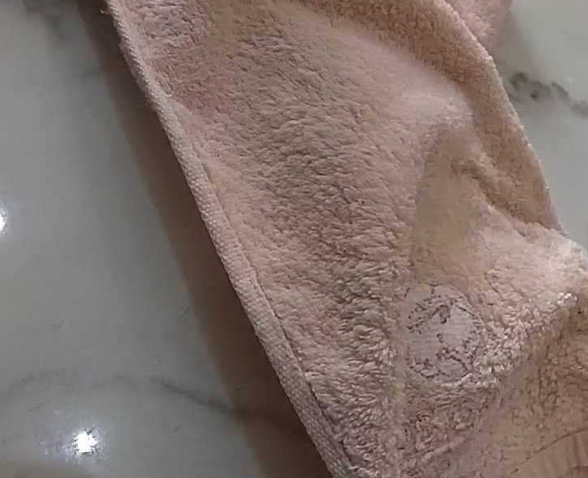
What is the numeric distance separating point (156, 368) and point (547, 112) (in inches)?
9.44

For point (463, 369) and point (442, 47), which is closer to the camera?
point (463, 369)

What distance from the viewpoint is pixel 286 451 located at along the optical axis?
175 mm

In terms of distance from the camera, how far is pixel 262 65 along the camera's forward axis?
171 mm

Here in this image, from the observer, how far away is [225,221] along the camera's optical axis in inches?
5.88

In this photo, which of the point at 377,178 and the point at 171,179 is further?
the point at 171,179

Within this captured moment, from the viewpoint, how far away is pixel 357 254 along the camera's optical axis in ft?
0.508

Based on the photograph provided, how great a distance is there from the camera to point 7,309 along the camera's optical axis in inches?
6.16

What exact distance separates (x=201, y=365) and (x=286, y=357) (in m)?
0.045

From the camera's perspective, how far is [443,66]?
0.202m

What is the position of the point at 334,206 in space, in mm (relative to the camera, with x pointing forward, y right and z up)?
(158, 10, 8)

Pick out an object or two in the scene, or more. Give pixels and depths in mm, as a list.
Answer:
- towel (312, 150): 163 mm

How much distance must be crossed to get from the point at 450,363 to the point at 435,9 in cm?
12.3

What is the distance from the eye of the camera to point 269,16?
0.176 meters

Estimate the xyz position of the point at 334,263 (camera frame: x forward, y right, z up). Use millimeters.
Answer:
(153, 10, -6)

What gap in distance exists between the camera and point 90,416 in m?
0.156
